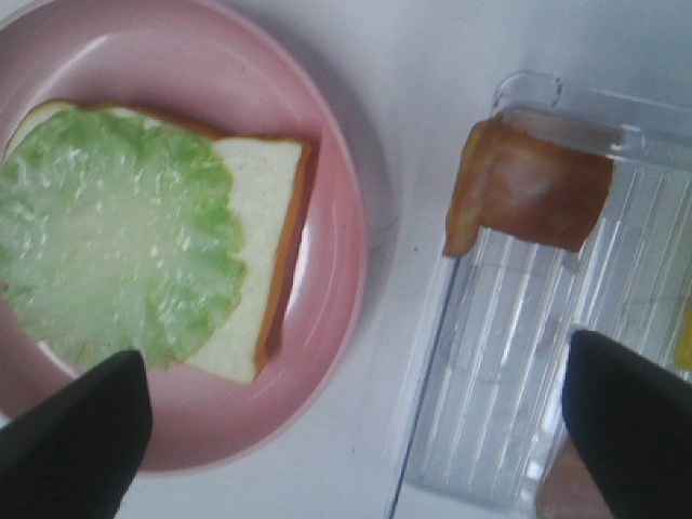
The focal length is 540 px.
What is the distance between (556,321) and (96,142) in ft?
0.71

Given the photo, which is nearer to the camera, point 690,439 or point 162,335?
point 690,439

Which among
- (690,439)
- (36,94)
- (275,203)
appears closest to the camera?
(690,439)

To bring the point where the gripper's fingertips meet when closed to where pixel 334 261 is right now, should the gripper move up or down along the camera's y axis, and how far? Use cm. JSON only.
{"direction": "up", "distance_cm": 2.1}

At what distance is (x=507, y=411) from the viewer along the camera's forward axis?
0.848ft

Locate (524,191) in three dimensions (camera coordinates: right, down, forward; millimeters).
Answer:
(78, -21, 235)

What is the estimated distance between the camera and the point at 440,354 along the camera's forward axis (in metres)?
0.26

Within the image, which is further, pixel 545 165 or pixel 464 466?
pixel 464 466

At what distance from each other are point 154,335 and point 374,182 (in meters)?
0.12

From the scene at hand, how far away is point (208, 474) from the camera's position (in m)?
0.28

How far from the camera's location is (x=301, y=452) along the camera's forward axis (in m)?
0.28

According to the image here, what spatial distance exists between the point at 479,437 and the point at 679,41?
195mm

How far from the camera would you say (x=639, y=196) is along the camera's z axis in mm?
238

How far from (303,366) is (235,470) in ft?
0.25

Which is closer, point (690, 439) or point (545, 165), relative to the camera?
point (690, 439)

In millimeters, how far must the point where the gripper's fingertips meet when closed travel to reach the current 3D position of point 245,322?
124

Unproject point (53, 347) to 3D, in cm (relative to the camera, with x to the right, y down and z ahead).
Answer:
(-13.2, 4.9, 24.6)

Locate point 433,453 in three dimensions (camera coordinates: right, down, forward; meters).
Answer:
(0.043, 0.105, 0.266)

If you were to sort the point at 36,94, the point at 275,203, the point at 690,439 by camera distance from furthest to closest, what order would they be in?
the point at 36,94 → the point at 275,203 → the point at 690,439

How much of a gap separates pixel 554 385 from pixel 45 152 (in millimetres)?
249

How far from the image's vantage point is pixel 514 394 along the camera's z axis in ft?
0.84

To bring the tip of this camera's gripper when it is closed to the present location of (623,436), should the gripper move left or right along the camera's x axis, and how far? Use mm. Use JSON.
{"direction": "right", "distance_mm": 50}

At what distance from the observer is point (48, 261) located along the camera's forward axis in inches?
9.39

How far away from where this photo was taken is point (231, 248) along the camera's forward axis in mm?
231

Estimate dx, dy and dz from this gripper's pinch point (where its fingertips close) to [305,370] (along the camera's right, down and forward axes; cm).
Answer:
(-1.9, 2.9, 13.0)

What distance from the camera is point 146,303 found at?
0.775 ft

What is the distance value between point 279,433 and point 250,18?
0.18 meters
